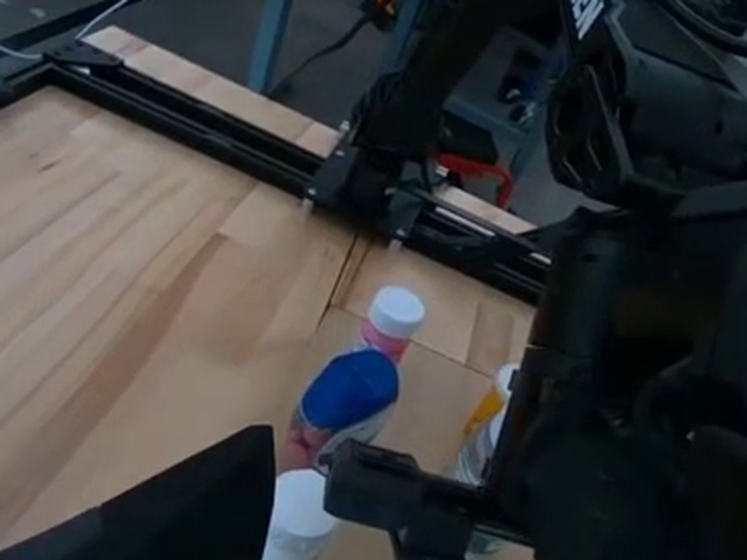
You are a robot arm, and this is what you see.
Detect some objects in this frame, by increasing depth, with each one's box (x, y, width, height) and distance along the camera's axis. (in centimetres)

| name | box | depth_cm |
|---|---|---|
| white lid bottle | [353, 286, 73, 77] | 47.9 |
| red clamp | [436, 154, 78, 57] | 240.4 |

